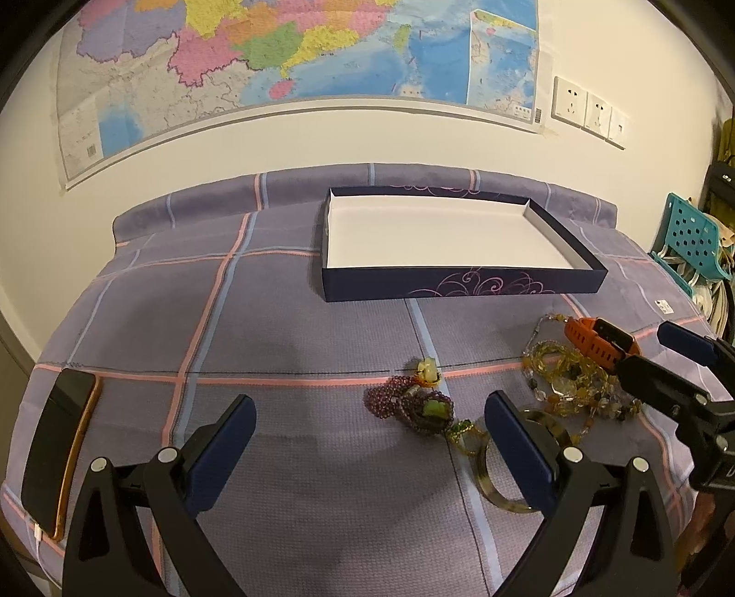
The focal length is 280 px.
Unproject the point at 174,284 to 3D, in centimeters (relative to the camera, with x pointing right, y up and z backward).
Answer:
(-19.6, 1.8, -23.8)

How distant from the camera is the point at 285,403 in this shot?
0.501 feet

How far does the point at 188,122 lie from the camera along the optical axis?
0.313 metres

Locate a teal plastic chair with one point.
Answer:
(690,239)

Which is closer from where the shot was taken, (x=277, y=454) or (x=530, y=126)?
(x=277, y=454)

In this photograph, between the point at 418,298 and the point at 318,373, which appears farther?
the point at 418,298

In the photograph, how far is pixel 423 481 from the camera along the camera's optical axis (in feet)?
0.390

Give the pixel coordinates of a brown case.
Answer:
[60,441]

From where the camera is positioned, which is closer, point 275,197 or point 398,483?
point 398,483

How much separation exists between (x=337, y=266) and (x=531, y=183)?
0.408 meters

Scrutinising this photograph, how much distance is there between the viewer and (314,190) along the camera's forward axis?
398 millimetres

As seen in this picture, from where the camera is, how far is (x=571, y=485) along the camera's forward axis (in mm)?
46

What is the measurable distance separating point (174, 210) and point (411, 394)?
460mm

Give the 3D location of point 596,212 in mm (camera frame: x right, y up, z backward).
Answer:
(506, 202, -451)

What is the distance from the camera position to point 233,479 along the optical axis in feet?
0.370

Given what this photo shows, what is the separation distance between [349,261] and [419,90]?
0.302 meters

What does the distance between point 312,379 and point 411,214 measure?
0.254 m

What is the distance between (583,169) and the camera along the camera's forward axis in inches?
16.38

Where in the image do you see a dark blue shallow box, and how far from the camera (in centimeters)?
(460, 286), 22.3 centimeters

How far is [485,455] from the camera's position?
128 millimetres

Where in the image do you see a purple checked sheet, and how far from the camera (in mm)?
[276,322], 204 mm
